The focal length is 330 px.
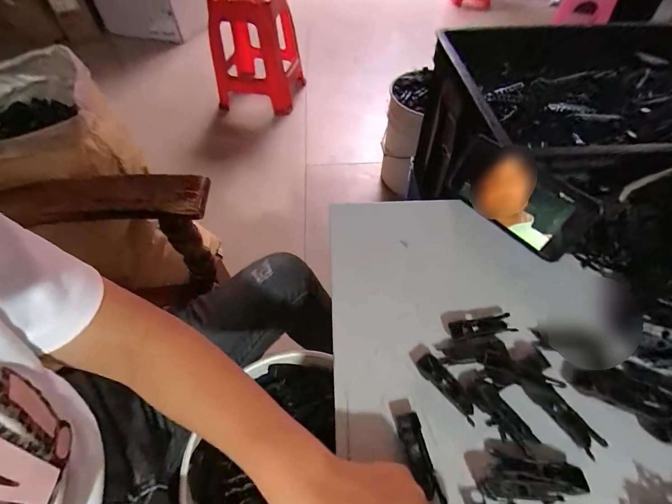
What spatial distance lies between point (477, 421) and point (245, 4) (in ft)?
5.702

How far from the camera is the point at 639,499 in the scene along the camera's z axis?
0.259 metres

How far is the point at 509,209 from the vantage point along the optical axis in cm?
40.7

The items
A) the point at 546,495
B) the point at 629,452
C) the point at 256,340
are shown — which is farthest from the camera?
the point at 256,340

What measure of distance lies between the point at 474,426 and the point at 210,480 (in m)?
0.361

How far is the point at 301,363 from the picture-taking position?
0.555m

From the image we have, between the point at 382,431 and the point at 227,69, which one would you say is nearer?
the point at 382,431

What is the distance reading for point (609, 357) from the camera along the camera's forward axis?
0.327 metres

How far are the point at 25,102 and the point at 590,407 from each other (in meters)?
1.073

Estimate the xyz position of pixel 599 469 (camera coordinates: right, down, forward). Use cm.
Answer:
(21.1, 17.4, 26.8)

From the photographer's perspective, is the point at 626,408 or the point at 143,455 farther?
the point at 143,455

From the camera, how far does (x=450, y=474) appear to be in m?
0.270

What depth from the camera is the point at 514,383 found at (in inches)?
11.90

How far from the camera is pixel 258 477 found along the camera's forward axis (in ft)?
0.763

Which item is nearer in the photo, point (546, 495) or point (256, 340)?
point (546, 495)

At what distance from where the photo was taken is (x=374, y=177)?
1394mm

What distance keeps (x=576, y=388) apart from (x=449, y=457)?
130 millimetres

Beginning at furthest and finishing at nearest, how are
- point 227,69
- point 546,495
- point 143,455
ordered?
1. point 227,69
2. point 143,455
3. point 546,495

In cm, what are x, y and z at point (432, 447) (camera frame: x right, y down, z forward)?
(8.1, 16.4, 28.1)

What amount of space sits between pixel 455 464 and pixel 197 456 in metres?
0.359

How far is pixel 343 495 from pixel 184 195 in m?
0.466

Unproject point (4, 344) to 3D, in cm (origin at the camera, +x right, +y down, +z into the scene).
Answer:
(-19.7, 5.5, 19.8)

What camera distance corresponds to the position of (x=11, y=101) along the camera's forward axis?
2.241ft
